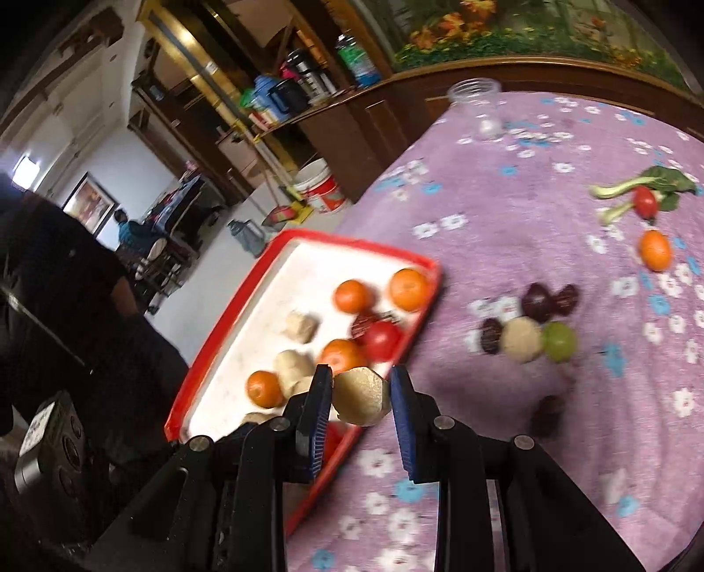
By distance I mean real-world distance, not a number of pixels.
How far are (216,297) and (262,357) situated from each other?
2216mm

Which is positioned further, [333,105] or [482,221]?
[333,105]

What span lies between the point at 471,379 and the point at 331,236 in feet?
0.626

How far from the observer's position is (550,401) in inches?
5.15

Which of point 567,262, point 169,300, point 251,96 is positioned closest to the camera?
point 567,262

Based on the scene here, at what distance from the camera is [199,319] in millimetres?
2113

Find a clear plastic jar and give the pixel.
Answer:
(478, 108)

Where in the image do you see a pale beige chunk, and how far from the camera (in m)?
[362, 397], 0.117 m

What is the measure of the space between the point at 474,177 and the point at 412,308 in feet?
0.669

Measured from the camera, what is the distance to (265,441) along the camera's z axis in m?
0.070

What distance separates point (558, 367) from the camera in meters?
0.146

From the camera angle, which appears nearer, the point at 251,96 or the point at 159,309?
the point at 251,96

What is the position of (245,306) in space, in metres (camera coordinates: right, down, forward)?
(-0.134, 0.004, 0.301)

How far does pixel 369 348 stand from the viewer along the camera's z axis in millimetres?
201

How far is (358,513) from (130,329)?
0.554 m

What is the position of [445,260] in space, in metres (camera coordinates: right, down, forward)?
(0.081, -0.040, 0.245)

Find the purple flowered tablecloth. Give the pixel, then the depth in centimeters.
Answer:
(506, 211), 23.6 centimeters

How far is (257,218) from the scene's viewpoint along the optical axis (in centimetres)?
261.8

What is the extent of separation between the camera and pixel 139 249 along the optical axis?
2292 millimetres

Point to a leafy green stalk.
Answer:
[647,183]

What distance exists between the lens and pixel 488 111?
279 millimetres
